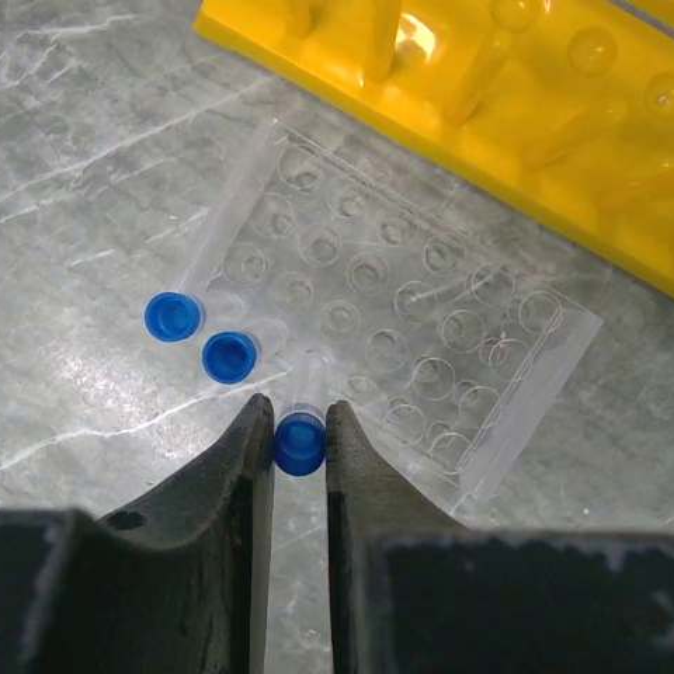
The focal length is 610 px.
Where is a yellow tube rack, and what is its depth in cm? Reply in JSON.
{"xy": [560, 97], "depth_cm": 21.6}
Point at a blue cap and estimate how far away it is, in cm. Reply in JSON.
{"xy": [299, 438], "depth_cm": 13.3}
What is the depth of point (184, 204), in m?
0.237
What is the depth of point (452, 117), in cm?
21.0
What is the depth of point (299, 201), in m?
0.236
